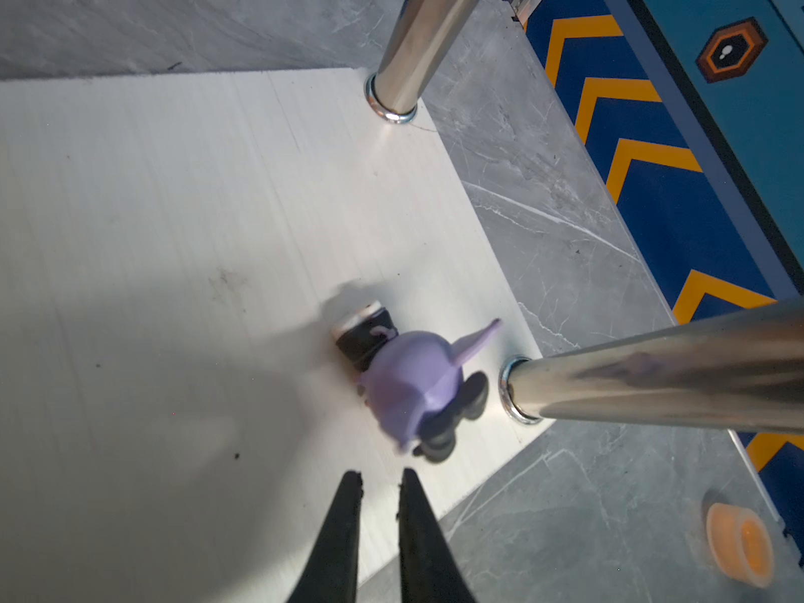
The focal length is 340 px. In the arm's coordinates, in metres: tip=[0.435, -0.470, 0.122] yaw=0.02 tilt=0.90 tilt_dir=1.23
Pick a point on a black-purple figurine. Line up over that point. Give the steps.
Black-purple figurine: at (412, 387)
Going straight down, the gripper lands at: (345, 472)
Gap right in the picture ≈ 0.010 m
Gap up in the picture ≈ 0.026 m
Picture right, in the arm's axes = (cos(yaw), sin(yaw)) = (cos(0.02), sin(0.02)) = (1.000, 0.020)
Picture up, in the arm's axes = (-sin(yaw), cos(yaw)) = (-0.020, 1.000)
Move = gap right × picture right + gap up × picture up = 0.010 × (1.000, 0.020) + 0.026 × (-0.020, 1.000) = (0.009, 0.026) m
New position = tip + move = (0.435, -0.470) + (0.009, 0.026) = (0.444, -0.444) m
Distance to move = √(0.009² + 0.026²) = 0.028 m
Lined up to begin with (within 0.02 m)? 0.028 ≥ 0.02, so no
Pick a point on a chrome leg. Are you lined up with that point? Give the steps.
Chrome leg: at (694, 380)
Going straight down, the gripper lands at: (345, 472)
Gap right in the picture ≈ 0.079 m
Gap up in the picture ≈ 0.026 m
Picture right, in the arm's axes = (cos(yaw), sin(yaw)) = (cos(0.02), sin(0.02)) = (1.000, 0.020)
Picture up, in the arm's axes = (-sin(yaw), cos(yaw)) = (-0.020, 1.000)
Move = gap right × picture right + gap up × picture up = 0.079 × (1.000, 0.020) + 0.026 × (-0.020, 1.000) = (0.078, 0.028) m
New position = tip + move = (0.435, -0.470) + (0.078, 0.028) = (0.513, -0.442) m
Distance to move = √(0.078² + 0.028²) = 0.083 m
Lined up (within 0.02 m)? 0.083 ≥ 0.02, so no
